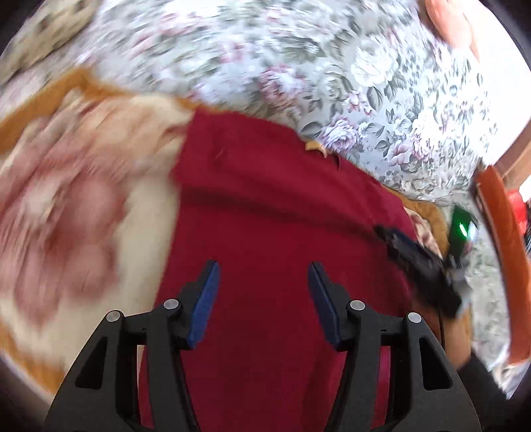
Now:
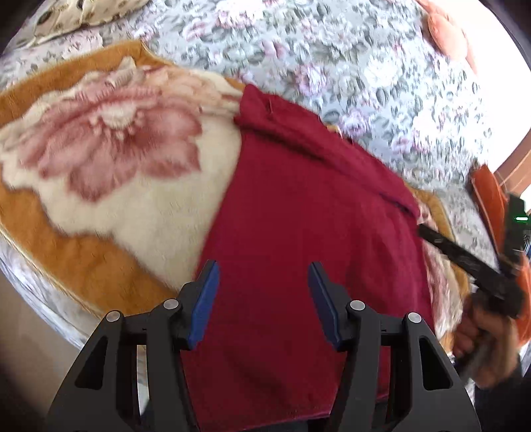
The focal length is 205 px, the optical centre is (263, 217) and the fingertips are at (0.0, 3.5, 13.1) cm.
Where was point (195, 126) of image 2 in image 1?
[116, 205]
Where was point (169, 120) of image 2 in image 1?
[89, 196]
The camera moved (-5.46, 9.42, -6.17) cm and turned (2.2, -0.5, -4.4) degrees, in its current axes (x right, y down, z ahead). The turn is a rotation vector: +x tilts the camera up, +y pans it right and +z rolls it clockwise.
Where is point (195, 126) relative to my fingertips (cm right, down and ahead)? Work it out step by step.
In image 1: (116, 205)
Lens distortion: too large to triangulate
Depth: about 22.8 cm
Right of the camera: about -8.4 cm
Down from the camera: about -11.3 cm
Offset = (right, down, depth) - fingertips = (-8.4, -11.3, 22.8) - (0.0, 3.5, 13.1) = (-8.4, -14.8, 9.7) cm
Between the fingers? no
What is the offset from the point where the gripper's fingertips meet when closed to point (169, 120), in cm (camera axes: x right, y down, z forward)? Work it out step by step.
In image 1: (89, 196)
Lens distortion: too large to triangulate
Depth: about 21.5 cm
Right of the camera: about -11.7 cm
Down from the camera: about -12.1 cm
Offset = (right, down, depth) - fingertips = (-11.7, -12.1, 21.5) - (0.0, 3.5, 13.1) = (-11.7, -15.6, 8.4) cm
Between the fingers? no
